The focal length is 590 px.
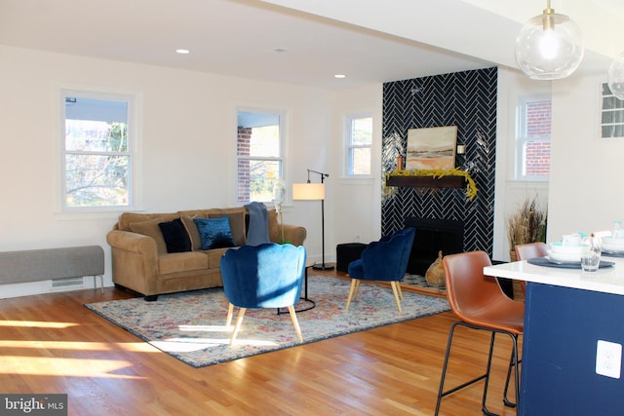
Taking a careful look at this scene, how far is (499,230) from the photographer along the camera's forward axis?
7207 mm

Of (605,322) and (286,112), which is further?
(286,112)

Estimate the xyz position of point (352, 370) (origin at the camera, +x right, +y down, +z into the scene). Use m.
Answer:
(0.28, 1.13, 4.13)

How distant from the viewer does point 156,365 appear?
4.18 m

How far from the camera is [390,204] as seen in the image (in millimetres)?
8484

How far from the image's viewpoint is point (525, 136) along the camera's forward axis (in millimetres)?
7098

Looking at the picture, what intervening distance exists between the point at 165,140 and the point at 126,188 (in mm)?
769

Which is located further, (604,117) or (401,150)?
(401,150)

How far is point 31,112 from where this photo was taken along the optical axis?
6.51 metres

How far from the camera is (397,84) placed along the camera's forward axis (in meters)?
8.34

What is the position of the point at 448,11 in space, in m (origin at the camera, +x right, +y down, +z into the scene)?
(0.83, -1.20, 3.62)

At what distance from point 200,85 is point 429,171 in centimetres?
320

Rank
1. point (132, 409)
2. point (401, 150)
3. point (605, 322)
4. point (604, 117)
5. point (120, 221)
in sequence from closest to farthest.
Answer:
point (605, 322)
point (132, 409)
point (604, 117)
point (120, 221)
point (401, 150)

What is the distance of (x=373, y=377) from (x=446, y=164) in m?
4.28

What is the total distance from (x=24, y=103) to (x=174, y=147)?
180 cm

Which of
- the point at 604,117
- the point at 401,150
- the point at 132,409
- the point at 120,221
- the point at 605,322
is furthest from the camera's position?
the point at 401,150

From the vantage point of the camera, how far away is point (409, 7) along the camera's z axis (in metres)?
3.52

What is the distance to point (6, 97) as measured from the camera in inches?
249

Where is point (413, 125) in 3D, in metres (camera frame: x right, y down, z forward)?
(1.39, -1.13, 8.14)

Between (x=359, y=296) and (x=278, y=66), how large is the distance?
2.98m

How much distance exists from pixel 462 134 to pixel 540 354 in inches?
206

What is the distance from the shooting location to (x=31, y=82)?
6.50 metres

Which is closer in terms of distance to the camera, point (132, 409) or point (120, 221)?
point (132, 409)
